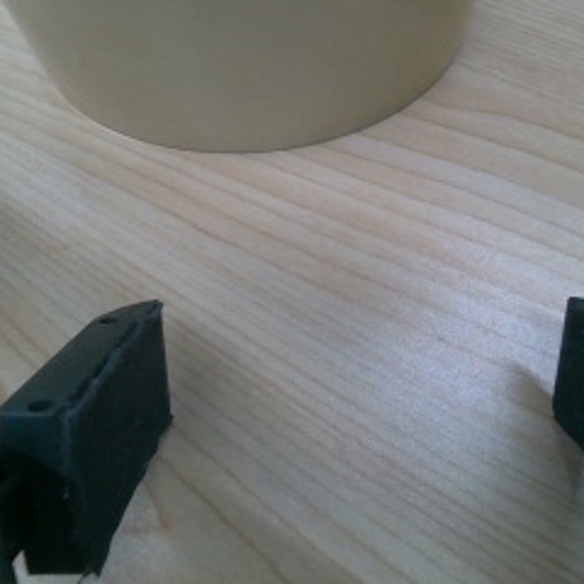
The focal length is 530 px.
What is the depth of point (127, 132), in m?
0.14
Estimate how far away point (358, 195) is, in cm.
12.9
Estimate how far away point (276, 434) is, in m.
0.10
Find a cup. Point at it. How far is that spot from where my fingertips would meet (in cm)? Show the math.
Where the fingertips would meet: at (357, 322), depth ≈ 11.2 cm
Cup: at (217, 76), depth ≈ 11.4 cm
Ahead = object depth − fingertip depth = 11.4 − 11.2 = 0.2 cm
Right of the fingertips ≈ -3.0 cm
Down from the fingertips ≈ -5.3 cm
Total distance = √(ahead² + right² + down²) = √(0.2² + (-3.0)² + (-5.3)²) = 6.1 cm
